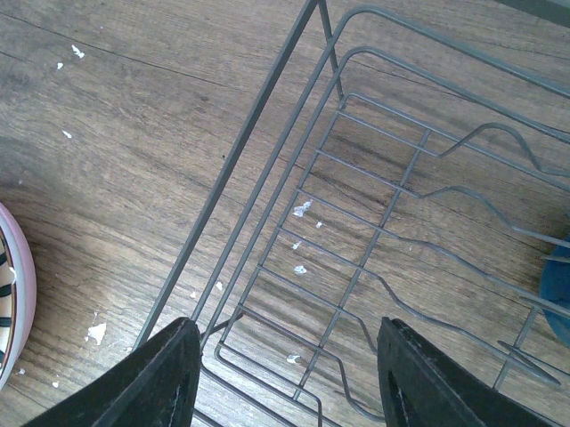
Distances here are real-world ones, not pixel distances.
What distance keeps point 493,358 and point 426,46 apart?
0.739ft

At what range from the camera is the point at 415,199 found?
0.25 m

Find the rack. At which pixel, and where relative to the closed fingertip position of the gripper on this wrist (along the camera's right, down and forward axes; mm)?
(356, 276), offset (47, 7, 137)

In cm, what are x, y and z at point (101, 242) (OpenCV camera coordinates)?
(-14.8, 2.4, 28.3)

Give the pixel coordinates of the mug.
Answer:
(559, 298)

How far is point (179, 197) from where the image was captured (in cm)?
27.4

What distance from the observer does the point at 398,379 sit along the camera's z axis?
79 millimetres

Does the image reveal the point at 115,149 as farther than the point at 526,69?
Yes

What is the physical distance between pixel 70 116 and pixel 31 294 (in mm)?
147

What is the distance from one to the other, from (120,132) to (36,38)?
0.12 m

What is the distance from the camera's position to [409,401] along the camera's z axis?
0.08m

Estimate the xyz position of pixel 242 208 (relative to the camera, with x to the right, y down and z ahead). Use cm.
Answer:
(-3.1, -0.4, 26.6)

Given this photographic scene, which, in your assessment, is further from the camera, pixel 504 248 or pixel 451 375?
pixel 504 248

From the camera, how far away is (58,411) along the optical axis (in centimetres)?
5.2

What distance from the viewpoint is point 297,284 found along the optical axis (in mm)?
258

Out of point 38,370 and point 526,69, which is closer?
point 526,69

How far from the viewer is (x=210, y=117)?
0.27 metres

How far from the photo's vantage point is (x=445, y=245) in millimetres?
244

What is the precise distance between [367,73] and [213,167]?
136 mm
